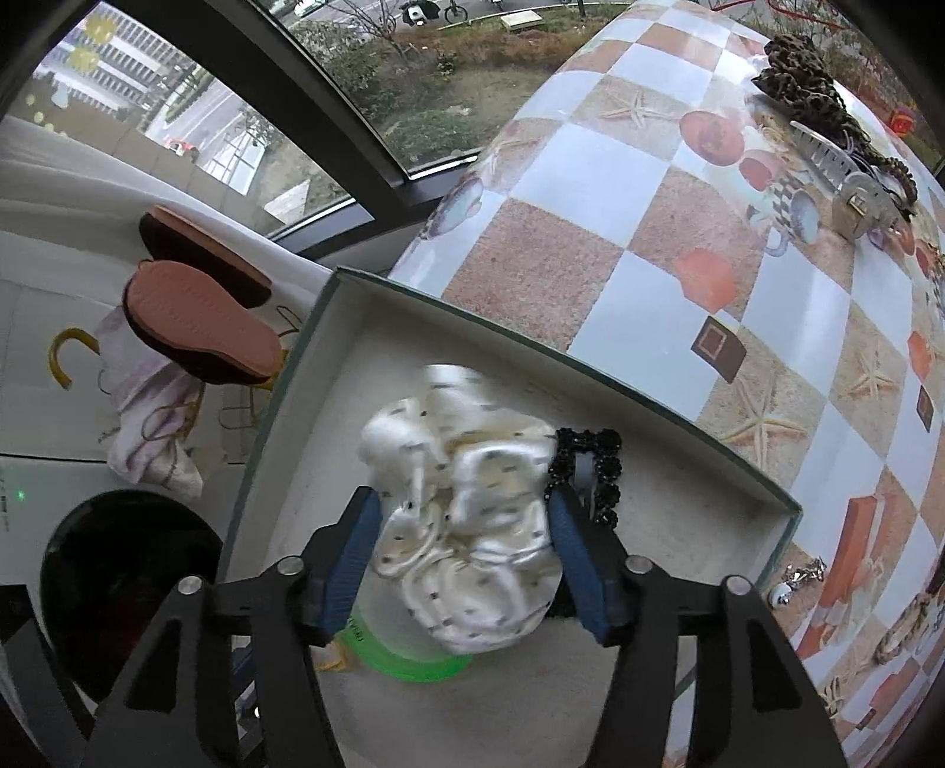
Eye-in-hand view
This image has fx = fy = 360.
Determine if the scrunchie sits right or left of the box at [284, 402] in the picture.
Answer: Right
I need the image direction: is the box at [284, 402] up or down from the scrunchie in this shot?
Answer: Up
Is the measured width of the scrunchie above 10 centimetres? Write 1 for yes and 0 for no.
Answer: 0
